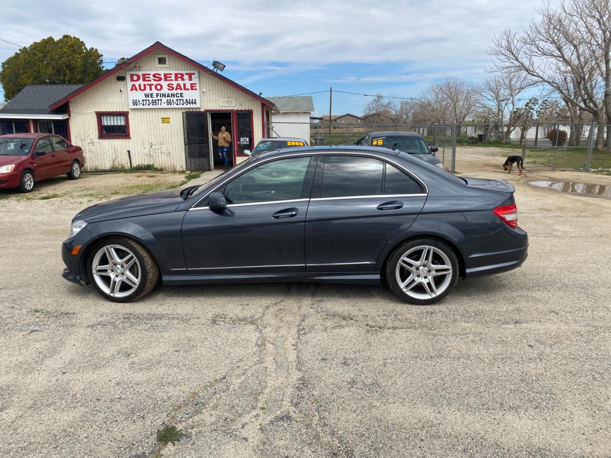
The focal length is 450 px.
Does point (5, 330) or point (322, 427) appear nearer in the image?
point (322, 427)

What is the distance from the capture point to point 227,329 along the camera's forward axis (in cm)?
403

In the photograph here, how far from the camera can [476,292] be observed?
4.91m

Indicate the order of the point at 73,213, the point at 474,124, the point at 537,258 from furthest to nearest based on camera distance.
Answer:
1. the point at 474,124
2. the point at 73,213
3. the point at 537,258

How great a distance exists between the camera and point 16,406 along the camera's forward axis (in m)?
2.96

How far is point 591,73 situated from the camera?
25.2 metres

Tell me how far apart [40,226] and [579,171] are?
18.3 metres

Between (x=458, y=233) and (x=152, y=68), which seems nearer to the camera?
(x=458, y=233)

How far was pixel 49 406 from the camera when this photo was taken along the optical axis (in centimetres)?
295

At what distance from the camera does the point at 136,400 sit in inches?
119

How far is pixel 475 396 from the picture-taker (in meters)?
3.01

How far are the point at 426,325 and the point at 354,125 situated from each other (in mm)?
14056

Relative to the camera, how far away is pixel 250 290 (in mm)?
4984

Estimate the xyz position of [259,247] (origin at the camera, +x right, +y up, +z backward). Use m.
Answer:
(-0.45, -0.18, -4.43)

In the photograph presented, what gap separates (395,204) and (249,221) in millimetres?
1431

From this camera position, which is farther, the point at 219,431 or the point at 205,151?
the point at 205,151

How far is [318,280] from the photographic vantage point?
4.55m

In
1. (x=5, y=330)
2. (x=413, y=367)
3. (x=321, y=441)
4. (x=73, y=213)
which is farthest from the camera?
(x=73, y=213)

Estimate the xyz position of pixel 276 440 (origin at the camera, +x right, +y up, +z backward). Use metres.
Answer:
(-0.17, -1.23, -2.62)

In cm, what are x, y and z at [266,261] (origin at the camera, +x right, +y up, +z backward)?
(-38, -33, -447)

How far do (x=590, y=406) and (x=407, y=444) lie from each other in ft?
4.18

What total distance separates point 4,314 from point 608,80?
29364mm

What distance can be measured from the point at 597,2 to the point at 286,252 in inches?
1048
